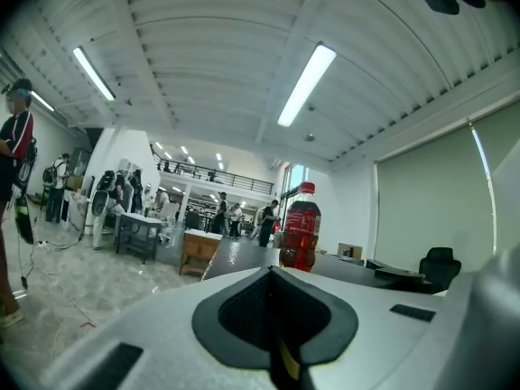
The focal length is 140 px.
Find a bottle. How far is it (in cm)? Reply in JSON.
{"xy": [300, 227], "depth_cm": 21.6}
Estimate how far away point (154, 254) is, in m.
2.137
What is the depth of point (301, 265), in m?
0.205
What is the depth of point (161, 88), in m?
1.557
